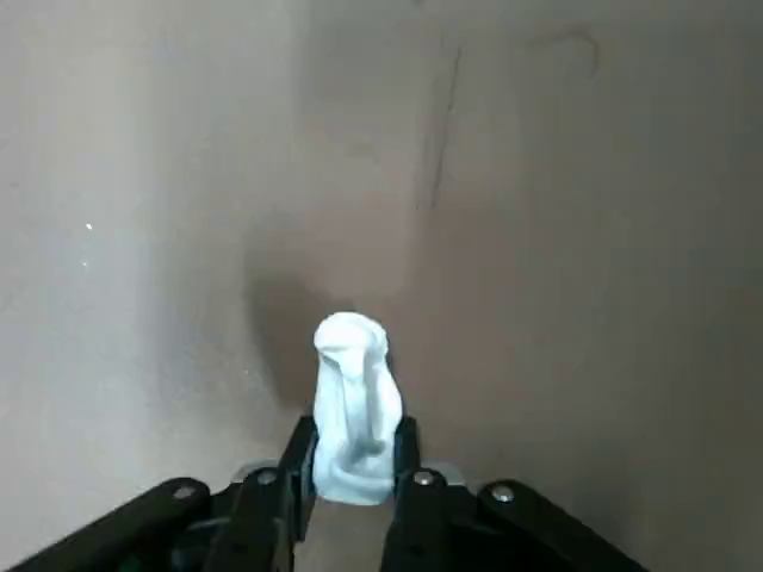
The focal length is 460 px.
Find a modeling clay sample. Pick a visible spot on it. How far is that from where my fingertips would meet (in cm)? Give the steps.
Where the fingertips would meet: at (359, 442), depth ~ 15.6 cm
Modeling clay sample: at (351, 404), depth ~ 13.6 cm
Forward = object depth - fingertip depth = 13.6 - 15.6 = -2.0 cm
Right of the fingertips ~ -0.1 cm
Down from the fingertips ~ -1.8 cm
Straight-line distance = sqrt(forward**2 + right**2 + down**2) = sqrt((-2.0)**2 + (-0.1)**2 + (-1.8)**2) = 2.7 cm
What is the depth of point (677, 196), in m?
0.138
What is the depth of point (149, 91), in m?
0.133
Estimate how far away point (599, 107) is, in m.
0.132
